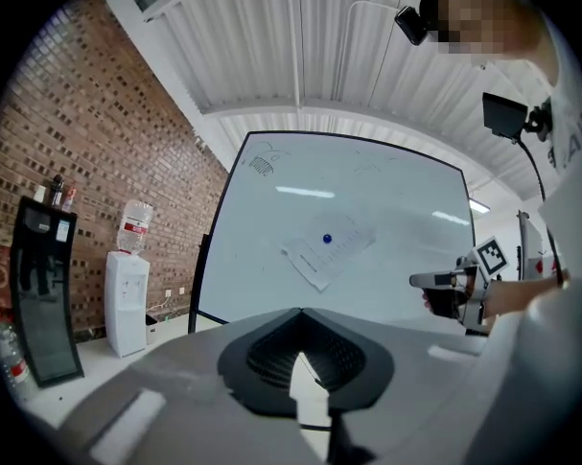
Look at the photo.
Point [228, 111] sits 1.34 m from the camera.
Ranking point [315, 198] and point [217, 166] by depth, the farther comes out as point [217, 166].
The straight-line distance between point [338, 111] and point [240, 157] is 1.28 m.
